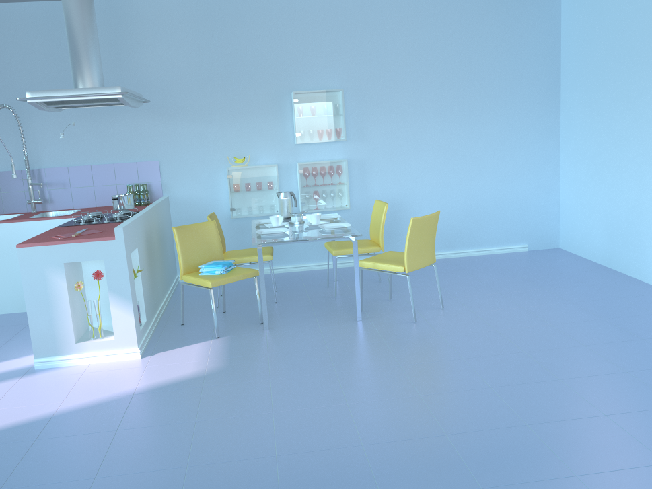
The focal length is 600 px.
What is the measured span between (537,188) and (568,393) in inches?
134

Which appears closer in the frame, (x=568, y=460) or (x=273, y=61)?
(x=568, y=460)

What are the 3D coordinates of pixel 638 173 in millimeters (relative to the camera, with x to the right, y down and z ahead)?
(2364, -540, 4519)

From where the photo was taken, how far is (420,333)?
3.72 metres

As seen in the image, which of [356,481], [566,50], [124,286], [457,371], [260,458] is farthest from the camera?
[566,50]

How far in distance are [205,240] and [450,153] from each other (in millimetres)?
2609

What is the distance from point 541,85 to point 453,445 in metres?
4.27

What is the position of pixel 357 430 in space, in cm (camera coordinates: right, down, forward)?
(14, 80, 256)

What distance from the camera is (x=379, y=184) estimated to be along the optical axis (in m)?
5.61

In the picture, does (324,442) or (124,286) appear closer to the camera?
(324,442)

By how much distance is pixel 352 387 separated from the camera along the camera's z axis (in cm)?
300

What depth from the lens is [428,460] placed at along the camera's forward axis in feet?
7.54

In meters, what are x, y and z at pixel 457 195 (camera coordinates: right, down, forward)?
(1.26, -0.47, 5.72)

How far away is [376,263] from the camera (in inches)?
160

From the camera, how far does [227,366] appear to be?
11.1 ft

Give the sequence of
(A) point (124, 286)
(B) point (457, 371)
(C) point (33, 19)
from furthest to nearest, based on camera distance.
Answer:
(C) point (33, 19) → (A) point (124, 286) → (B) point (457, 371)

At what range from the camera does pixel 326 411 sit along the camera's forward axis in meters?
2.76

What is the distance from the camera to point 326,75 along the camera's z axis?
5379mm

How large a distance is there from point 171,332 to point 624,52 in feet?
13.0

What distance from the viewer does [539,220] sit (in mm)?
5870

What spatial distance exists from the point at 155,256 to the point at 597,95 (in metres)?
3.84

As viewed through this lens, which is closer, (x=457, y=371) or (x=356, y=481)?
(x=356, y=481)

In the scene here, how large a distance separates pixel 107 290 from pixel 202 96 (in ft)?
7.79
